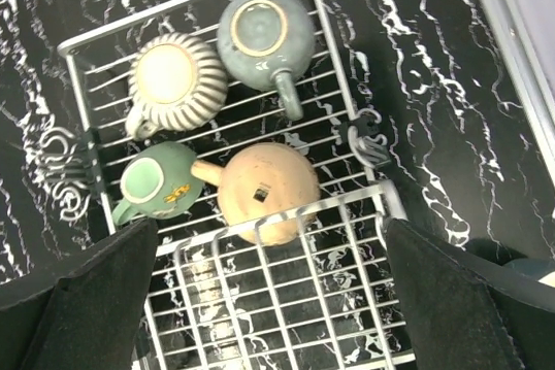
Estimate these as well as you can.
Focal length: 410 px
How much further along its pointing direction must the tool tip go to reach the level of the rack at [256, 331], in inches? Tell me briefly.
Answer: 3.7 inches from the fingertips.
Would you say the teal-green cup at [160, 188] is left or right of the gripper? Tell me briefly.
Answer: For the teal-green cup at [160, 188], it's left.
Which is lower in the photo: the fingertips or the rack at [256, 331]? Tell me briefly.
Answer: The rack at [256, 331] is lower in the photo.
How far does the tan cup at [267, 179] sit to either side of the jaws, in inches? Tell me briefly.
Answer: Best guess: 0.2 inches left.
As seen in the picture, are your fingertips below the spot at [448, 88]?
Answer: Yes.
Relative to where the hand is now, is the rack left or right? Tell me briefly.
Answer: Should be left.
